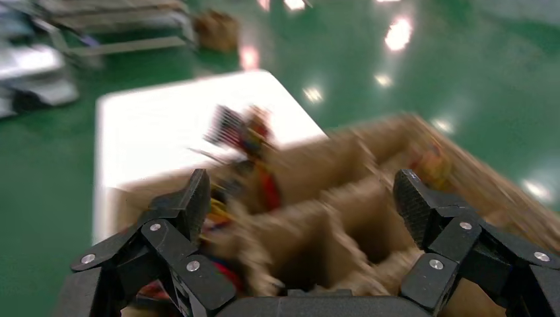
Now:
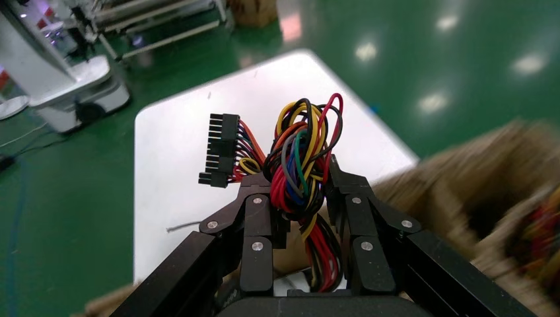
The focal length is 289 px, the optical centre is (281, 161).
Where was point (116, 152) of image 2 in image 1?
[53, 147]
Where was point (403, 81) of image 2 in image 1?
[345, 117]
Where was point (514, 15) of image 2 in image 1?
[432, 79]
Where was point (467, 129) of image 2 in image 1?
hidden
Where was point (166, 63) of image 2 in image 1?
[122, 67]
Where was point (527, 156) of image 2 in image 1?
[416, 129]
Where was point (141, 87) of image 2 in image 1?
[91, 86]
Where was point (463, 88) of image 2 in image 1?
hidden
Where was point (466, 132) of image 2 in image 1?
hidden
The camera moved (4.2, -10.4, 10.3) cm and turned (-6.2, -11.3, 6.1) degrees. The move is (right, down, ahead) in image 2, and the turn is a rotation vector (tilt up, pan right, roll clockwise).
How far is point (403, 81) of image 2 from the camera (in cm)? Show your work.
Match in image 1: (345, 117)
Lens distortion: small
With the camera's turn undone = (345, 117) rotated by (6.2, 11.3, -6.1) degrees = (403, 70)
Shift in y = 70 - 81 = -11 px
Pixels from centre = 70 - 161 = -91 px
Depth = (focal length * move down - pixels from centre * move ahead) / shift = (289 * (-10.4) - (-91) * 10.3) / (-11) = (-3005.6 - (-937.3)) / (-11) = -2068.3 / (-11) = 188.0 cm
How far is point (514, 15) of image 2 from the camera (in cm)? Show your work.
Match in image 1: (432, 79)
Lens distortion: small
With the camera's turn undone = (432, 79) rotated by (6.2, 11.3, -6.1) degrees = (509, 7)
Shift in y = 7 - 15 = -8 px, too small to triangulate
Depth ~ 214.3 cm
